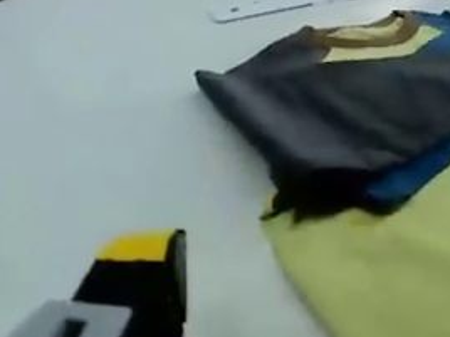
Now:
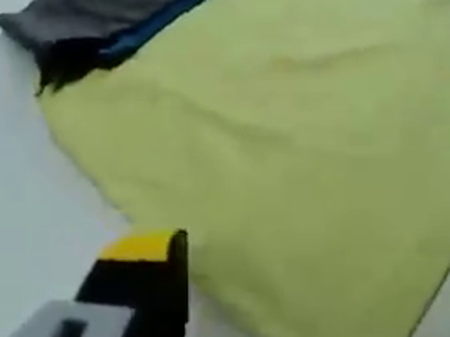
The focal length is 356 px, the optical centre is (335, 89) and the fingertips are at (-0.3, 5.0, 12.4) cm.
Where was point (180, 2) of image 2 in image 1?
out of view
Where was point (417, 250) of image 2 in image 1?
out of view
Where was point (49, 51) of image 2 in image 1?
[305, 174]
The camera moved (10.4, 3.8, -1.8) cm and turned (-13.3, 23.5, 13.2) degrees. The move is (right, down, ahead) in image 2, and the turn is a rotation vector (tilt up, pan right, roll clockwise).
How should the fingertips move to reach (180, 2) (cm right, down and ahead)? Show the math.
Match in image 1: out of view, so can't triangulate
Estimated depth: about 25.4 cm
Right of the camera: about -12.2 cm
Down from the camera: about -6.8 cm
Offset = (right, down, depth) - fingertips = (-12.2, -6.8, 25.4) - (-0.3, 5.0, 12.4) = (-11.9, -11.8, 13.0) cm
If I closed now, would that point be between the fingertips? no
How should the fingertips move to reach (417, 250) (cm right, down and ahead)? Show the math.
Match in image 1: out of view, so can't triangulate
Estimated depth: about 13.6 cm
Right of the camera: about 3.4 cm
Down from the camera: about 6.8 cm
Offset = (right, down, depth) - fingertips = (3.4, 6.8, 13.6) - (-0.3, 5.0, 12.4) = (3.7, 1.8, 1.2) cm
If I closed now, would that point be between the fingertips? maybe
